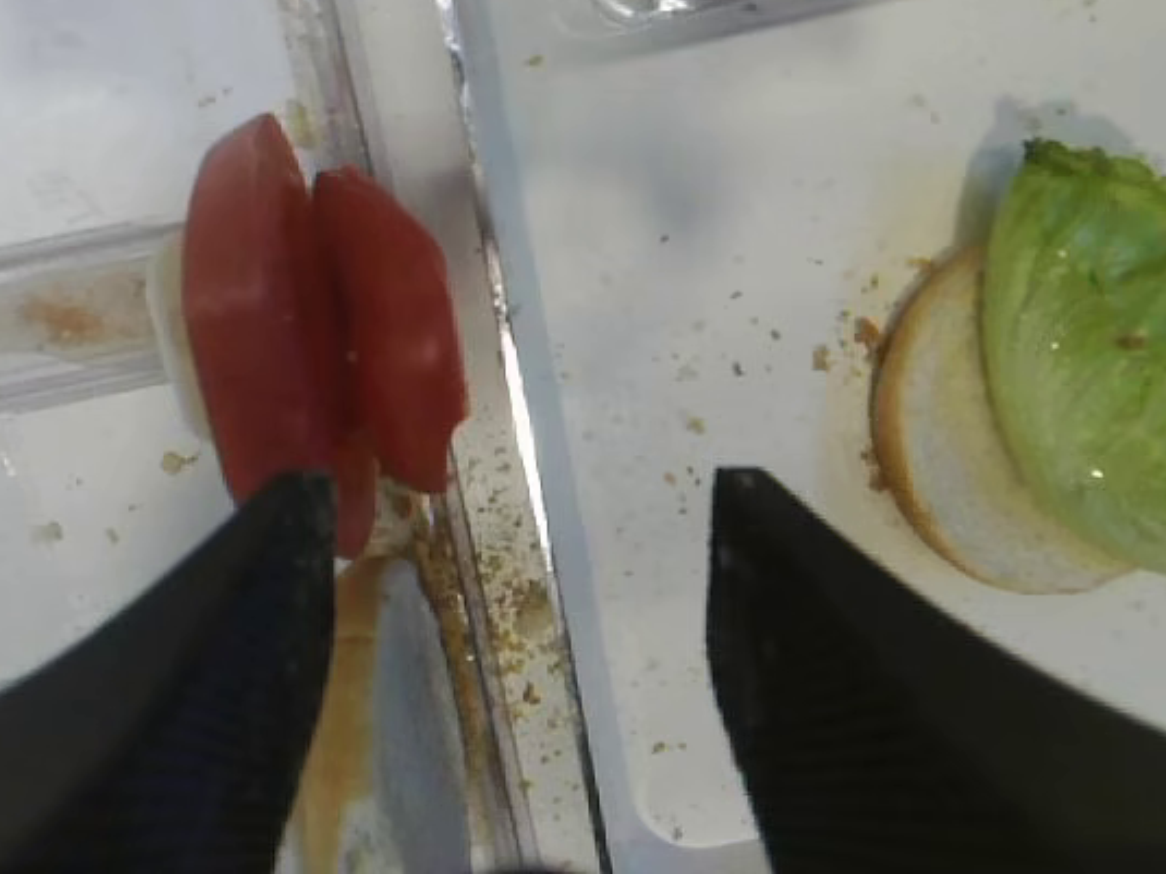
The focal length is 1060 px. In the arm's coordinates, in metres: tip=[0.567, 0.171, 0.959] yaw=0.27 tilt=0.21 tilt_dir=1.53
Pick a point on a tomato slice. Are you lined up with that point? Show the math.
Tomato slice: pixel (384, 258)
Going straight down, the gripper lands at: (478, 324)
Error right in the picture ≈ -0.018 m
Error up in the picture ≈ 0.026 m
Picture right, in the arm's axes = (cos(yaw), sin(yaw)) = (cos(0.27), sin(0.27)) = (0.964, 0.267)
Picture up, in the arm's axes = (-sin(yaw), cos(yaw)) = (-0.267, 0.964)
Move = error right × picture right + error up × picture up = -0.018 × (0.964, 0.267) + 0.026 × (-0.267, 0.964) = (-0.024, 0.020) m
Target = tip + move = (0.567, 0.171) + (-0.024, 0.020) = (0.543, 0.191) m
Length of the move = √((-0.024)² + 0.020²) = 0.031 m
Lined up (within 0.02 m)? 0.031 ≥ 0.02, so no
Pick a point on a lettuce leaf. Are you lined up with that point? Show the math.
Lettuce leaf: pixel (1095, 312)
Going straight down, the gripper lands at: (478, 324)
Error right in the picture ≈ 0.127 m
Error up in the picture ≈ 0.006 m
Picture right, in the arm's axes = (cos(yaw), sin(yaw)) = (cos(0.27), sin(0.27)) = (0.964, 0.267)
Picture up, in the arm's axes = (-sin(yaw), cos(yaw)) = (-0.267, 0.964)
Move = error right × picture right + error up × picture up = 0.127 × (0.964, 0.267) + 0.006 × (-0.267, 0.964) = (0.121, 0.040) m
Target = tip + move = (0.567, 0.171) + (0.121, 0.040) = (0.688, 0.211) m
Length of the move = √(0.121² + 0.040²) = 0.127 m
Lined up (within 0.02 m)? 0.127 ≥ 0.02, so no
